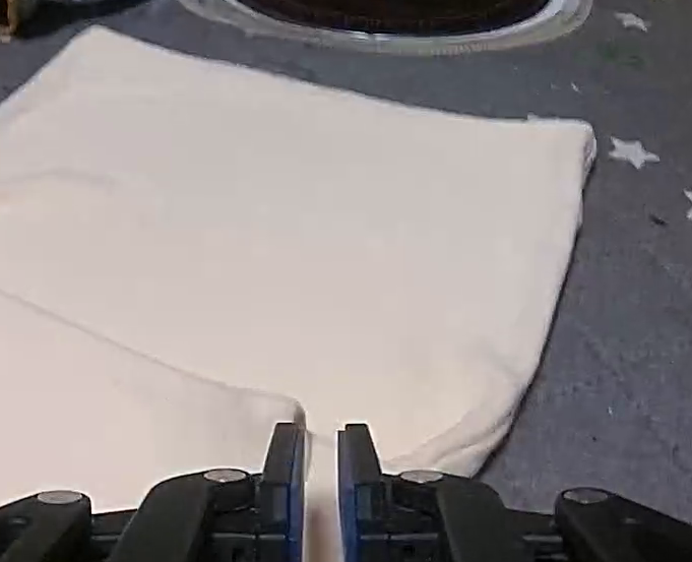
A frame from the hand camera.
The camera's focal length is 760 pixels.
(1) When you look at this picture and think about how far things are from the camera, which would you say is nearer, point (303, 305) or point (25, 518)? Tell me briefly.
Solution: point (25, 518)
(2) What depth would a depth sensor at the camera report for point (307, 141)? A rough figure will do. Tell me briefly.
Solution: The camera is 0.34m from point (307, 141).
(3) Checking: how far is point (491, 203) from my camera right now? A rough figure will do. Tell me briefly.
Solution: Approximately 0.30m.
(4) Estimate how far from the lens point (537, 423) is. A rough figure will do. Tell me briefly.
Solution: I'd estimate 0.24m.
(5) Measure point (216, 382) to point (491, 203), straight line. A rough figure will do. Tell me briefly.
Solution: Close to 0.14m.
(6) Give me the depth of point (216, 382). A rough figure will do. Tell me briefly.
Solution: That's 0.22m.
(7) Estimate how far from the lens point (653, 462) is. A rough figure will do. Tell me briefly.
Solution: That's 0.22m.
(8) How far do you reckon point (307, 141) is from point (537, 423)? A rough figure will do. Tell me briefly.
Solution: About 0.17m apart.
